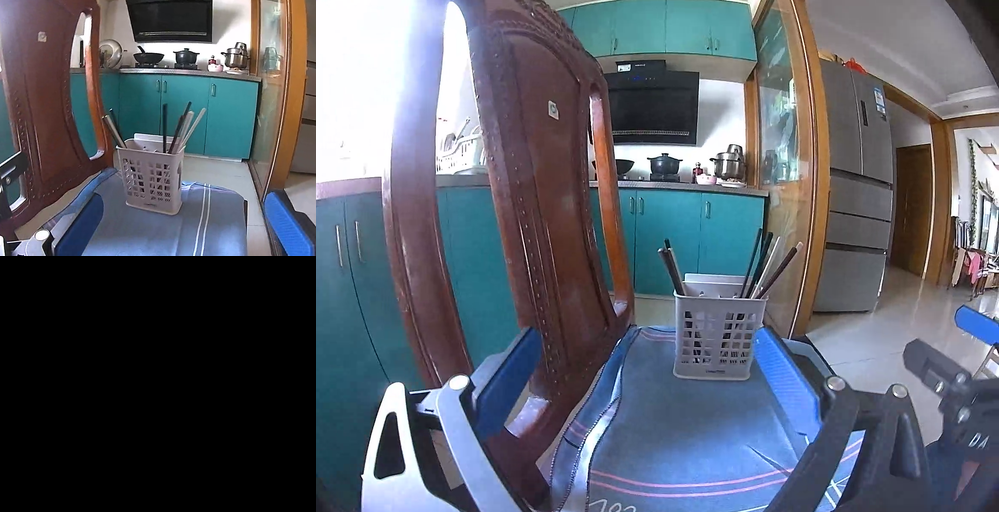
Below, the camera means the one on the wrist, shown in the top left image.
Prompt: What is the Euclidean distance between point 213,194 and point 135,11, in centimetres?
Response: About 203.0 cm.

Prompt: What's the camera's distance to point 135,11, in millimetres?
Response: About 1840 mm.

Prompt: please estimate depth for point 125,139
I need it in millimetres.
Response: About 1949 mm.

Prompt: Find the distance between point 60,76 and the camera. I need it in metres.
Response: About 0.408 m.

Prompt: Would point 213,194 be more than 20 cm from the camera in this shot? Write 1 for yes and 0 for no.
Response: 1

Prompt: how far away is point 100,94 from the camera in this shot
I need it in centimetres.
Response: About 52.9 cm.

